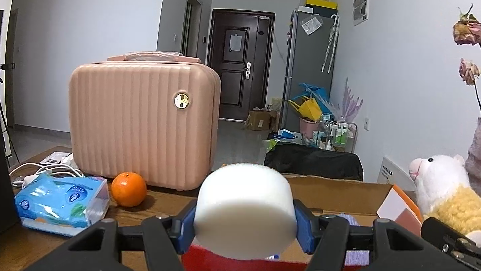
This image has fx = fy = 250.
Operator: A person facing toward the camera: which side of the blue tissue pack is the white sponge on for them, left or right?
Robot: left
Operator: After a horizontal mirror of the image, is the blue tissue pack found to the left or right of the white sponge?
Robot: right
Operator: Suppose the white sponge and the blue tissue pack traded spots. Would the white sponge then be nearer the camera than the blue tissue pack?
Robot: no
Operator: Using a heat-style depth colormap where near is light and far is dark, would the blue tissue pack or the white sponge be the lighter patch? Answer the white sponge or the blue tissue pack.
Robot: the white sponge
